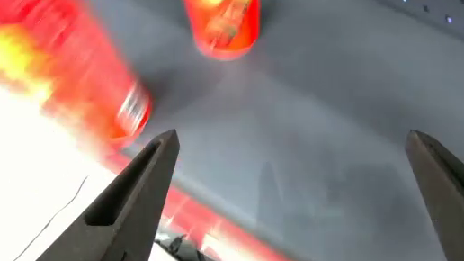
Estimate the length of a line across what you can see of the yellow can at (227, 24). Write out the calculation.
Actual size ≈ 6.5 cm
Edge pixels: (191, 24), (259, 24)
Size in the image = 259 − 191 = 68 px
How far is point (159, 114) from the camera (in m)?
0.276
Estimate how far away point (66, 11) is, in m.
0.156
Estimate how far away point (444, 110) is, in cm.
29.5
